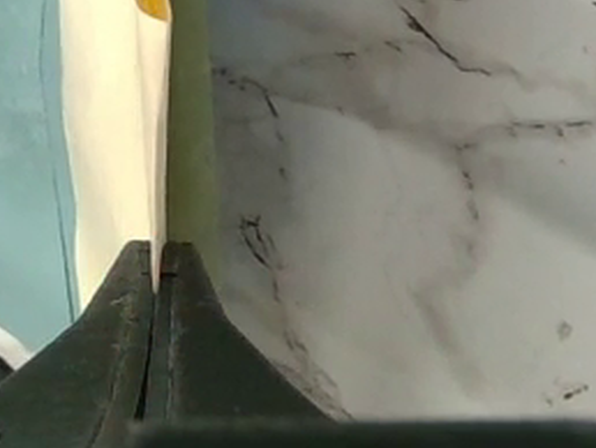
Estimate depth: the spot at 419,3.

About 15.2 cm.

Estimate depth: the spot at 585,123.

About 14.8 cm.

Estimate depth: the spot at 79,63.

About 18.9 cm.

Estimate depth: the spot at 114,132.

About 17.6 cm.

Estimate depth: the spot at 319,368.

About 21.4 cm.

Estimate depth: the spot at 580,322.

About 16.8 cm.

